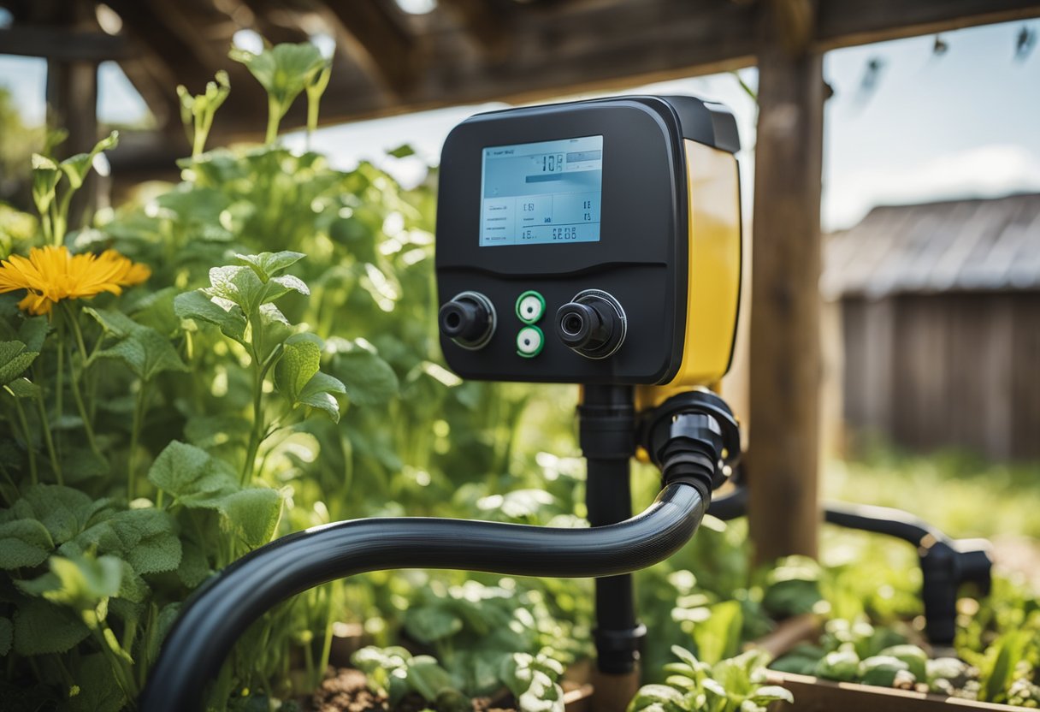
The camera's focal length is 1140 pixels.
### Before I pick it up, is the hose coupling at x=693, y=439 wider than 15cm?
no

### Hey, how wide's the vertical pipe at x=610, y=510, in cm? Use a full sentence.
A grasp on the vertical pipe at x=610, y=510 requires a jaw opening of about 2.7cm.

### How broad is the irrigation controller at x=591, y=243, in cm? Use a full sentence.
Side to side, the width of the irrigation controller at x=591, y=243 is about 19.6cm.

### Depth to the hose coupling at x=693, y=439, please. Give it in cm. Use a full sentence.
The distance between the lens and the hose coupling at x=693, y=439 is 70.2cm.

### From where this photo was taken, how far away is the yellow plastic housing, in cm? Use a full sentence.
The yellow plastic housing sits 72.6cm from the camera.

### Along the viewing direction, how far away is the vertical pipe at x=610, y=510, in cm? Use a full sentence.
Seen from the camera, the vertical pipe at x=610, y=510 lies at a depth of 75.4cm.

